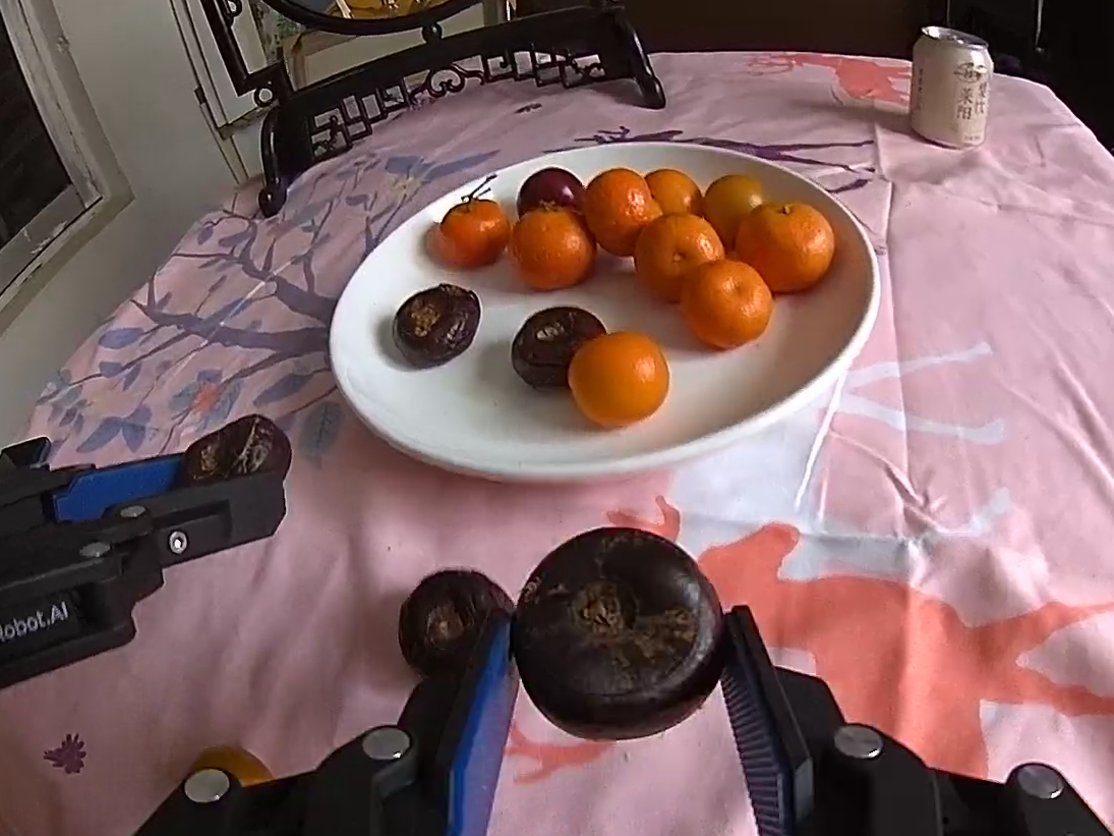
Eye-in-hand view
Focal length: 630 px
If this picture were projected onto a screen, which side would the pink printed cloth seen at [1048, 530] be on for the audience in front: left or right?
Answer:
Right.
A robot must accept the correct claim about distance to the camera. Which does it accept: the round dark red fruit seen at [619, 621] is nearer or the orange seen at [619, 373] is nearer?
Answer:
The round dark red fruit is nearer.
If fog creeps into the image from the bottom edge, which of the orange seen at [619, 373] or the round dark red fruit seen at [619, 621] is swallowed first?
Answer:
The round dark red fruit.
